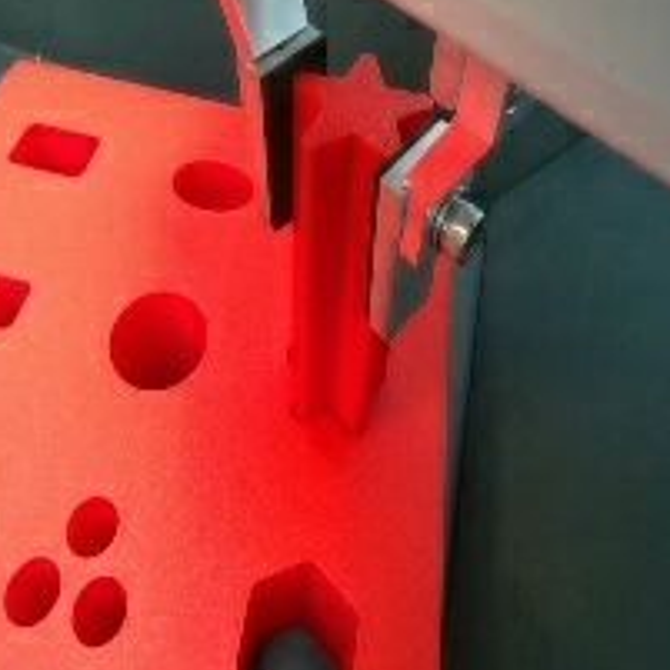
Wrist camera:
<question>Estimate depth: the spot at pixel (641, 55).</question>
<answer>0.063 metres</answer>
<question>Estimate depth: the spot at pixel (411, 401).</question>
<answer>0.194 metres</answer>
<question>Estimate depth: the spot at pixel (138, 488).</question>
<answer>0.164 metres</answer>
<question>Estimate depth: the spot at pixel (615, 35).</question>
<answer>0.064 metres</answer>
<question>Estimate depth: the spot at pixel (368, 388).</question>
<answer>0.172 metres</answer>
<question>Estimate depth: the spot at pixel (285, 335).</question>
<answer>0.201 metres</answer>
